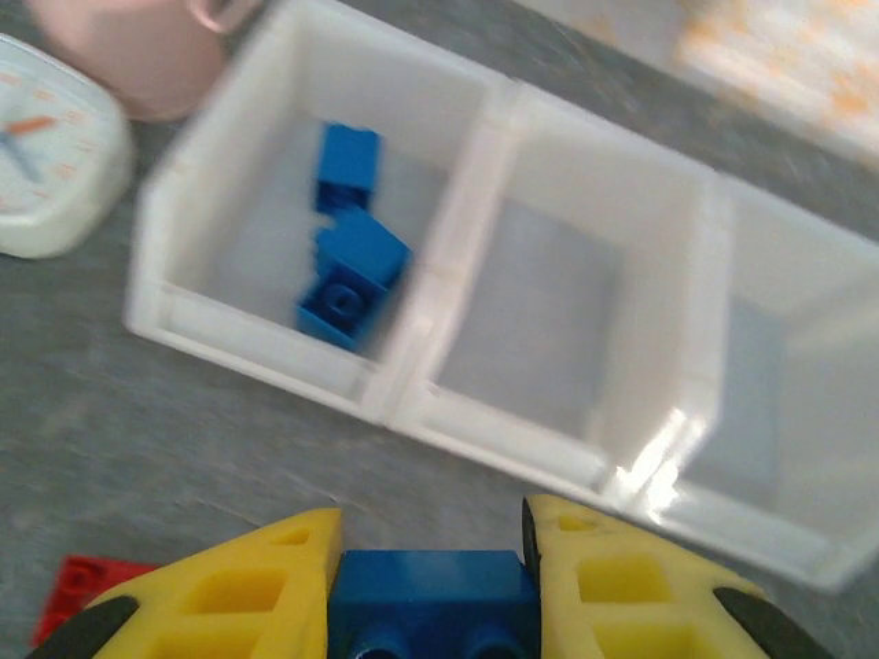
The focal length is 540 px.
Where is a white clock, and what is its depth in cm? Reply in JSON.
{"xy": [65, 137], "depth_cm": 25.8}
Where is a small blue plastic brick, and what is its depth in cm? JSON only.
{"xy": [349, 151], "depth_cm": 29.0}
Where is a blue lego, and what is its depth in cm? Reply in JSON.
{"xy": [337, 312], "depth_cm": 24.7}
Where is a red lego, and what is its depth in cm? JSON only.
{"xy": [84, 577], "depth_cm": 20.5}
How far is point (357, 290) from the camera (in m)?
0.256
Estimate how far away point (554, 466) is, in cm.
25.0
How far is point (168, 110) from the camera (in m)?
0.304
